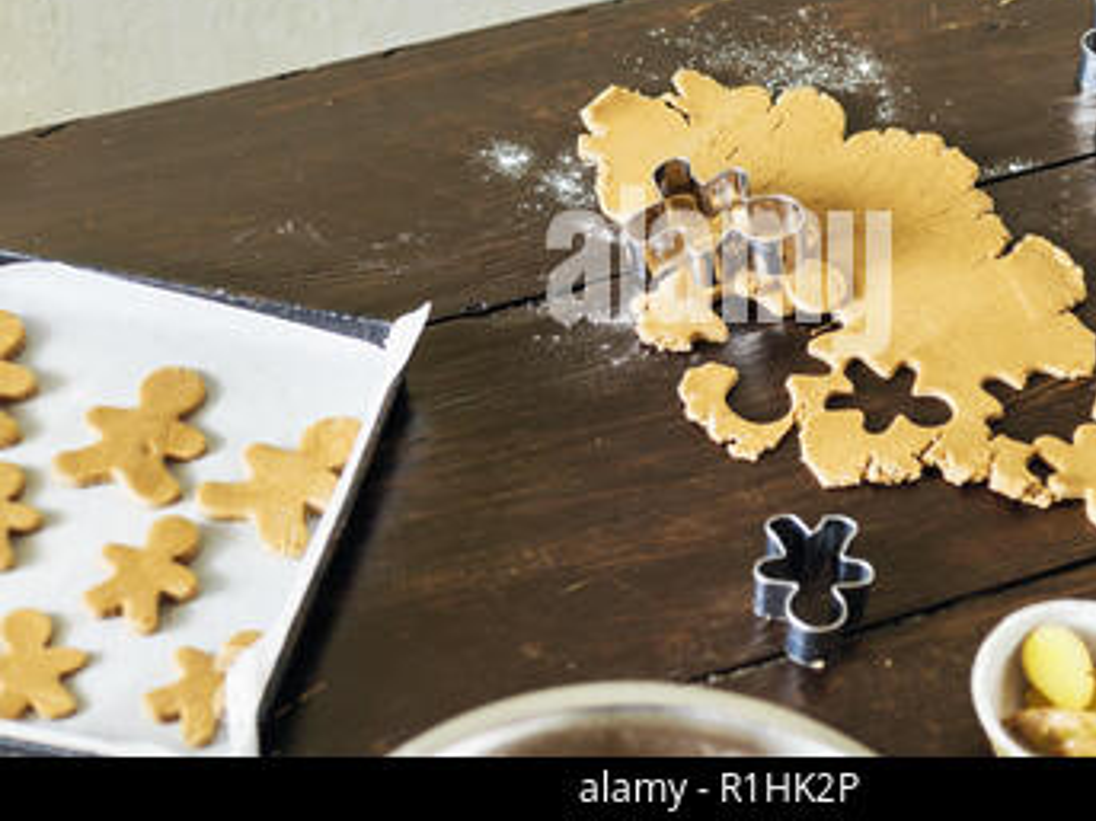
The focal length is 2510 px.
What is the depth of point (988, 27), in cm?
140.3
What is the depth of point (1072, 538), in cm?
113.8
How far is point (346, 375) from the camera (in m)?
1.22
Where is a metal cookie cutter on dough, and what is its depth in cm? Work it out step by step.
Position in the image: (710, 244)
Endpoints: (624, 222), (816, 234)
Size in the image = sqrt((816 - 624)**2 + (234 - 222)**2) = 192 px
Physical size ~ 9.7 cm
Depth = focal length * physical size / size in the image = 2510 * 9.7 / 192 = 126.8 cm
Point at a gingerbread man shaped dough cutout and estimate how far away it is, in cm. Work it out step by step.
Position in the image: (285, 487)
Endpoints: (218, 519), (359, 426)
Size in the image = sqrt((359 - 218)**2 + (519 - 426)**2) = 169 px
Physical size ~ 7.8 cm
Depth = focal length * physical size / size in the image = 2510 * 7.8 / 169 = 115.8 cm
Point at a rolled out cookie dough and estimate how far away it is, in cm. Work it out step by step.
Position in the image: (893, 295)
Endpoints: (605, 91), (1072, 378)
Size in the image = sqrt((1072 - 605)**2 + (378 - 91)**2) = 548 px
Physical size ~ 27.5 cm
Depth = focal length * physical size / size in the image = 2510 * 27.5 / 548 = 126.0 cm
